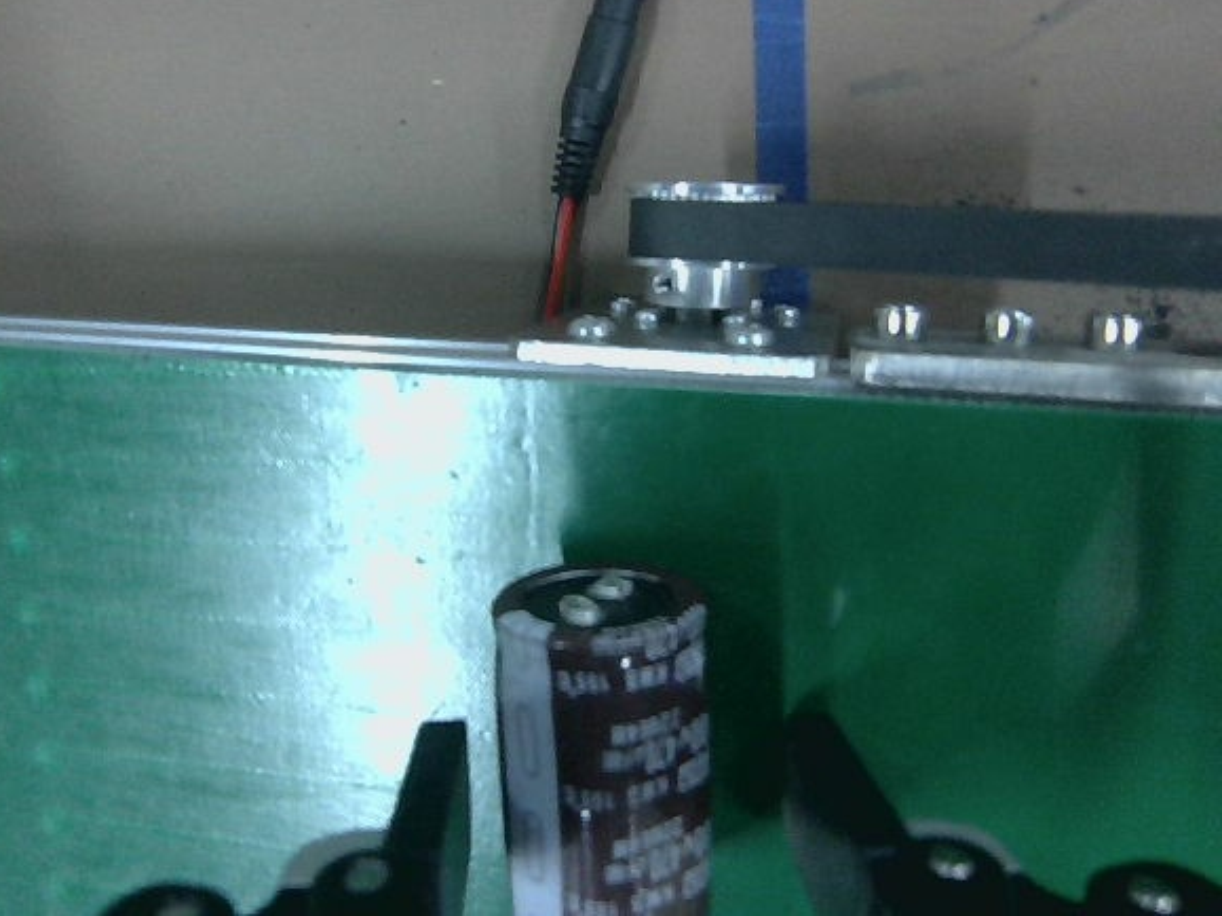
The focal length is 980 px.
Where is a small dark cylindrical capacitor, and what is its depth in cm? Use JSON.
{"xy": [600, 661], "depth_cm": 12.5}
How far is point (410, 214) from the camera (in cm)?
22.3
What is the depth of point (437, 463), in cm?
15.7
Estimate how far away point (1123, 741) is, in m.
0.138
